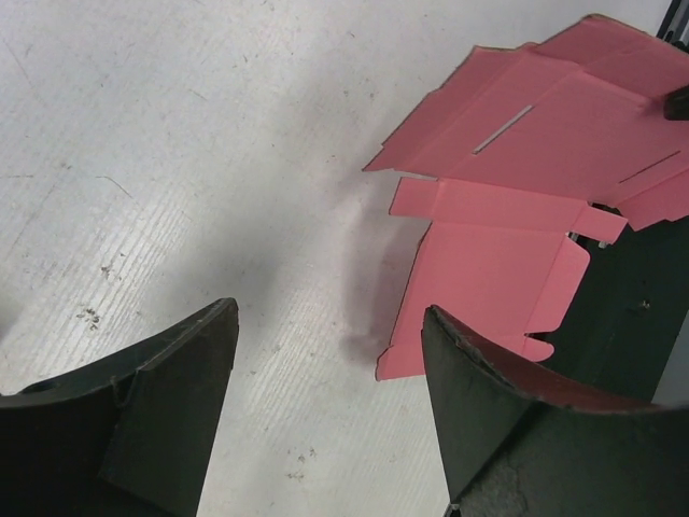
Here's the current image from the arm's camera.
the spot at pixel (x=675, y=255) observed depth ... 14.6 inches
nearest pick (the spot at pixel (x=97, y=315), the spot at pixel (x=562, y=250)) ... the spot at pixel (x=97, y=315)
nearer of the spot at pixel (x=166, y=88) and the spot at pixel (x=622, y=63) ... the spot at pixel (x=622, y=63)
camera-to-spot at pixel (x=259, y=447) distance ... 10.0 inches
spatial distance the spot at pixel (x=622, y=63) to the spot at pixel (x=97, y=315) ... 10.4 inches
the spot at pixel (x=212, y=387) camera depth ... 4.8 inches
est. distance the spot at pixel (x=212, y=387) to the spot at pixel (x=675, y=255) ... 16.4 inches
